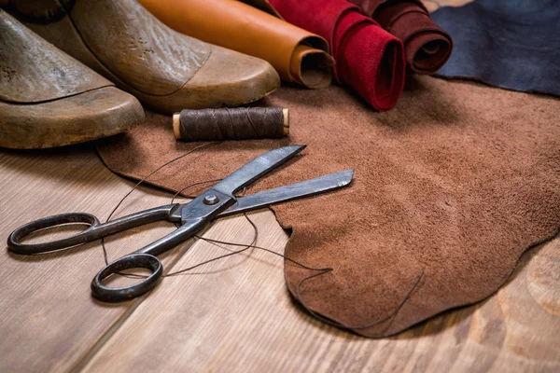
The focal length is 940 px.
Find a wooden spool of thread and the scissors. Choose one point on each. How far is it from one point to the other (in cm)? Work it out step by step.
Wooden spool of thread: pixel (231, 123), depth ≈ 72.5 cm
Scissors: pixel (181, 215), depth ≈ 61.9 cm
Difference in the image plane ≈ 7.3 cm
Depth difference = 72.5 − 61.9 = 10.6 cm
Total distance = √(difference in the image plane² + depth difference²) = √(7.3² + 10.6²) = 12.9 cm
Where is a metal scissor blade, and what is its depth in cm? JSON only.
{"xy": [290, 192], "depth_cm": 64.8}
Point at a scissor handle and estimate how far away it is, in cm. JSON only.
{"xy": [86, 233], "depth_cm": 60.6}
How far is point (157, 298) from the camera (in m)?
0.58
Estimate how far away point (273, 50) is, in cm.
82.6
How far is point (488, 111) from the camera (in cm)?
79.2
